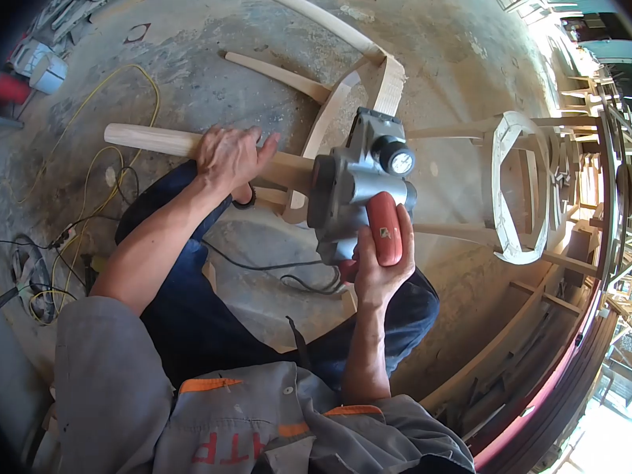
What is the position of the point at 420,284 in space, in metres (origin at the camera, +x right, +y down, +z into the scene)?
(0.256, 0.116, 0.551)

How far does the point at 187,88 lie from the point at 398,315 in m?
0.966

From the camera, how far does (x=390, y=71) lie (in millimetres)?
359

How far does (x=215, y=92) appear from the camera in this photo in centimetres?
69.4

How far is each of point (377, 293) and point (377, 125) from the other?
232mm

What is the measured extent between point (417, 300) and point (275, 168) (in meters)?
0.414

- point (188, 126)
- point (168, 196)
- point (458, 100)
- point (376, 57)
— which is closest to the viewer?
point (168, 196)

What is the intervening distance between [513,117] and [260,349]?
95.2 cm

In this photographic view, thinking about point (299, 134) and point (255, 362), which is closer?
point (255, 362)

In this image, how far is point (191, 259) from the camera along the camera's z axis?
34.0cm

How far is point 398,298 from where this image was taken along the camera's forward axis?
0.510 m

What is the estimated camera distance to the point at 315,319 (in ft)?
3.048

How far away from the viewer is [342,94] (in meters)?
0.697

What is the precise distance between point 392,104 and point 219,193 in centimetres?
31.9

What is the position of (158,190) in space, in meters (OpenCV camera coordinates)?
(-0.246, -0.075, 0.317)

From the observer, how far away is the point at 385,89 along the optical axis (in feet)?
1.165

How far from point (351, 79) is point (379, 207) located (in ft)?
1.815

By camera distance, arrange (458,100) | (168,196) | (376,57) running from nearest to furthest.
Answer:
1. (168,196)
2. (376,57)
3. (458,100)

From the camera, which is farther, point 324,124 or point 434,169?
point 434,169

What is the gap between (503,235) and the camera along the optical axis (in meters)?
0.552

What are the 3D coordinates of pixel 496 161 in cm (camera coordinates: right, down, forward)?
(47.8, -21.1, 49.5)

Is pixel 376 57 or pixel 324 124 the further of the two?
pixel 324 124

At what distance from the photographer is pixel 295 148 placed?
81.8 centimetres
